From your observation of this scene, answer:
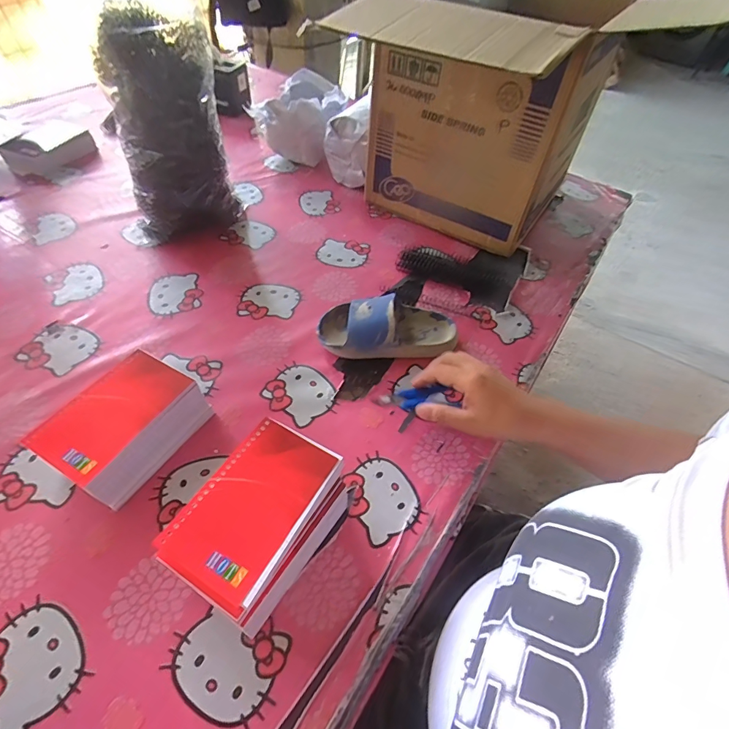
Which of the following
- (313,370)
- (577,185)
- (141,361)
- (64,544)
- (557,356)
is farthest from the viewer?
(557,356)

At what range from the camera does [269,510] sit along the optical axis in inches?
12.84

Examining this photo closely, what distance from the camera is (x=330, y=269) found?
2.100 feet

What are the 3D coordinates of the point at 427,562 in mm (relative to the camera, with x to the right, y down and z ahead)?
(58, 183, 381)

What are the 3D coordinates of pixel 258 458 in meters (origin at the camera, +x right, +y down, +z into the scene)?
(-0.090, 0.081, 0.353)

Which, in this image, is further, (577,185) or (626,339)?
(626,339)

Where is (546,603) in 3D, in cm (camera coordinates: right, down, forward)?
(9.7, 12.7, 21.9)

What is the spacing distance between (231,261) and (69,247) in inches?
9.67

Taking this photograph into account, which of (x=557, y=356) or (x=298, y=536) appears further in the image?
(x=557, y=356)

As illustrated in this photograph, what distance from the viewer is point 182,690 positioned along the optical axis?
12.26 inches

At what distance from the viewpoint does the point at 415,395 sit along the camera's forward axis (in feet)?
1.527

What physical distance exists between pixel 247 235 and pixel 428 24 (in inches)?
14.93

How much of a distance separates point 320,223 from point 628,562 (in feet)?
2.142

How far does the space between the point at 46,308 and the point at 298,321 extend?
1.086 feet

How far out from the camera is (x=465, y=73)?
527mm

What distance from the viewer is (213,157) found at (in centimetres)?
58.3

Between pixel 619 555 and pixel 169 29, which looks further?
pixel 169 29

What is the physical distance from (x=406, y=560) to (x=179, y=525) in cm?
19.9

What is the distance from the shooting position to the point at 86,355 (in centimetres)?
50.2

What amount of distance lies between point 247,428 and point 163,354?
15.9 cm

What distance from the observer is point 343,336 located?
52.4 cm

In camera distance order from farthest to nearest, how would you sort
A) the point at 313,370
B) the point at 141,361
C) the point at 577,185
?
the point at 577,185 → the point at 313,370 → the point at 141,361

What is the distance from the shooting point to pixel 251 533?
12.36 inches
